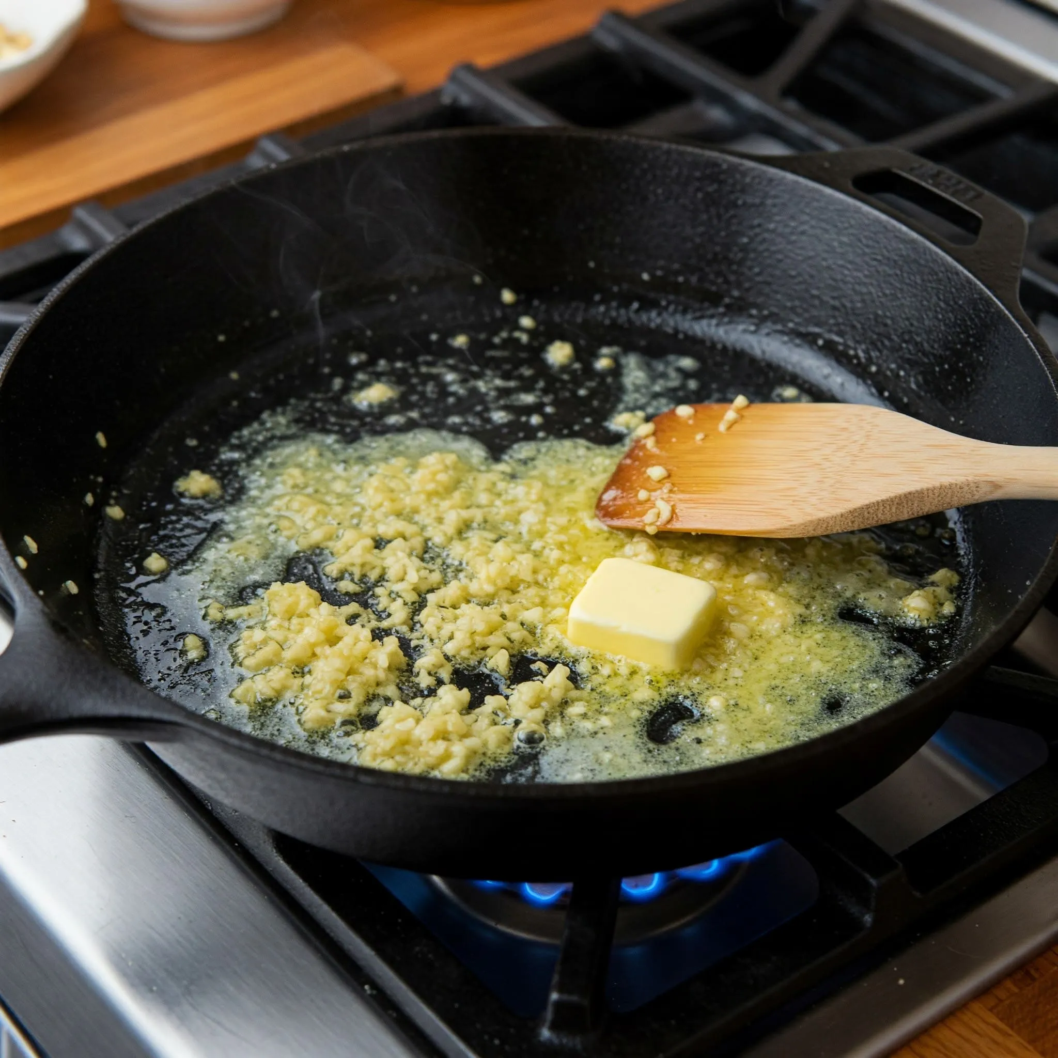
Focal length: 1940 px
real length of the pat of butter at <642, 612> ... 3.8 cm
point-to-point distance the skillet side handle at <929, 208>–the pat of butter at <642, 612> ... 17.2 cm
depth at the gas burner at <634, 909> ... 48.1 cm
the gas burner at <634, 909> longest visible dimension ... 8.0 cm
